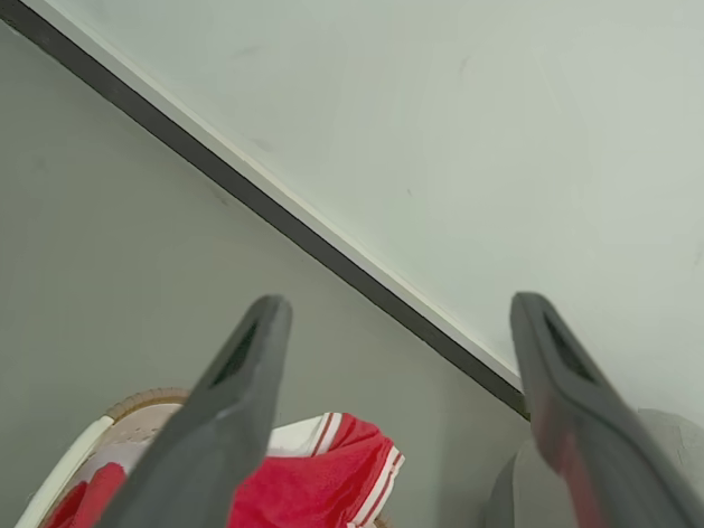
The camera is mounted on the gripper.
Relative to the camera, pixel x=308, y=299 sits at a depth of 0.810 meters.
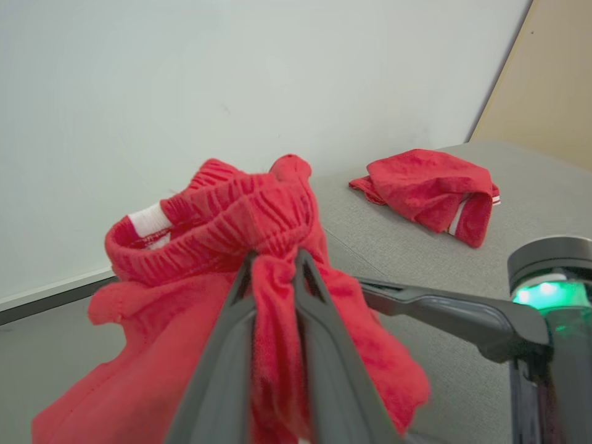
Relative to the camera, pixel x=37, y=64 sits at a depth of 0.445 meters.
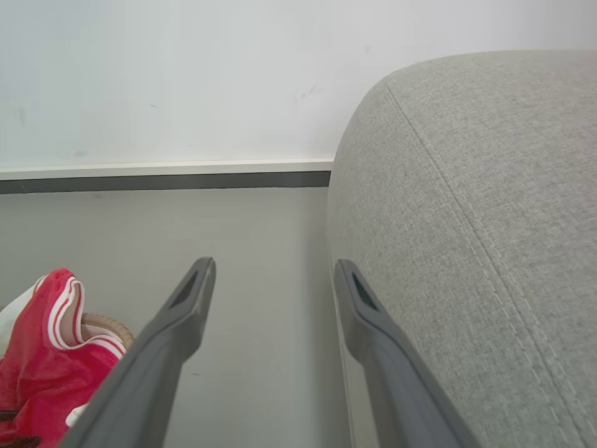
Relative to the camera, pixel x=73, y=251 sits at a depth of 0.560 meters.
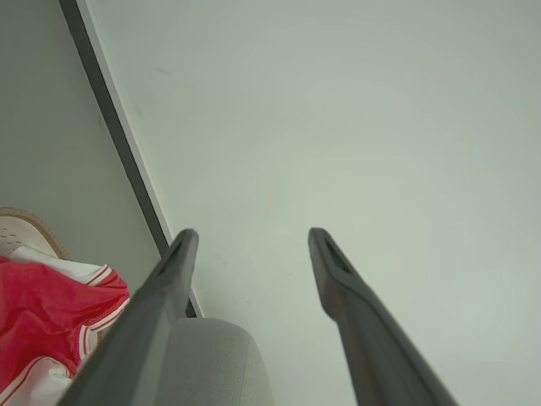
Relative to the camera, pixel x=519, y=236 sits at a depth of 0.766 meters.
